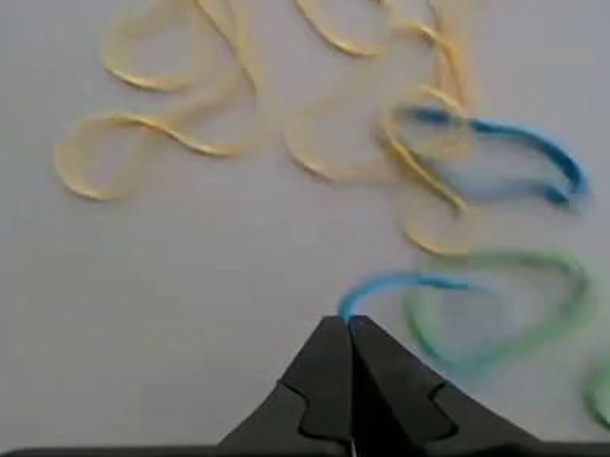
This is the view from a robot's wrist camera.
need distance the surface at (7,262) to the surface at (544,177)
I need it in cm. The straight-line distance between the surface at (7,262) and the surface at (544,177) is 20.9cm.
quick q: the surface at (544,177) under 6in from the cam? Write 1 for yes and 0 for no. 0
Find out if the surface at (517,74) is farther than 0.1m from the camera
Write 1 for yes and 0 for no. 1
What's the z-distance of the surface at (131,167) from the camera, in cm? The distance from the camera to the surface at (131,167) is 19.9cm.
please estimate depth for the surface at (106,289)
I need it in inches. The estimated depth of the surface at (106,289) from the camera is 7.7in.
